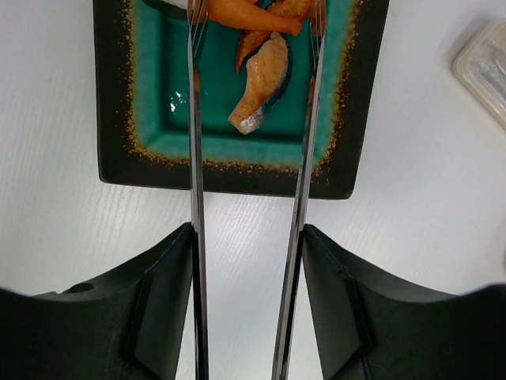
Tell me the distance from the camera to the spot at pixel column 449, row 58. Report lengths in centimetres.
26.4

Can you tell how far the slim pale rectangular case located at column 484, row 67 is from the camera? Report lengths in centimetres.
25.7

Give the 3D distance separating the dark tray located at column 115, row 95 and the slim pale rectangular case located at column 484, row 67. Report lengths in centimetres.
30.0

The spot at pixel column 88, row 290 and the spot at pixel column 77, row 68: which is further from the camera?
spot at pixel column 77, row 68

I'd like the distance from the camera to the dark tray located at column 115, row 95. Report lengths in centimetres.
22.6

